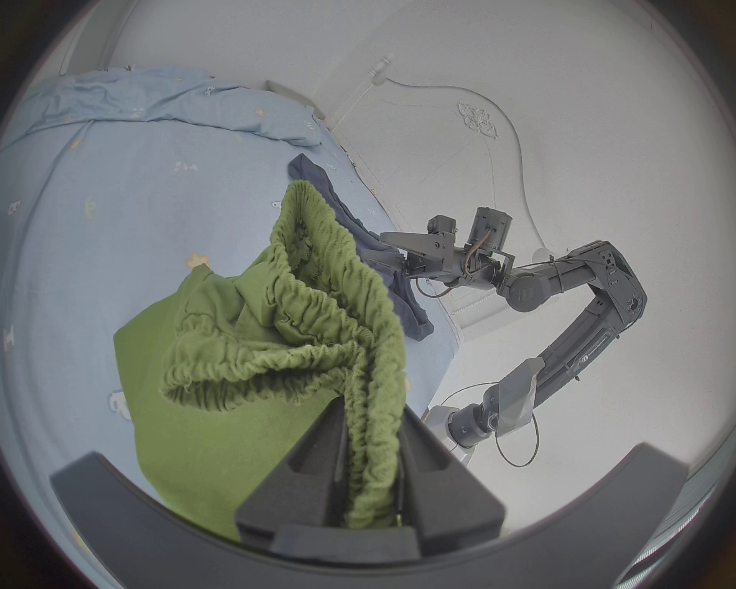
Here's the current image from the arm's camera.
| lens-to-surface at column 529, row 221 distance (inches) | 22 |
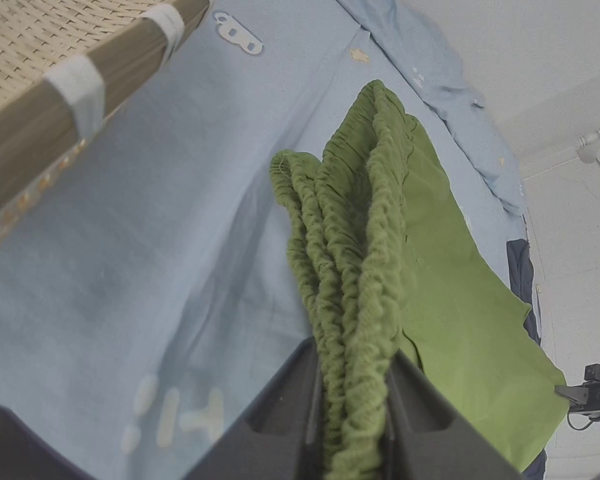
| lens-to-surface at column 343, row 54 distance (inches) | 10 |
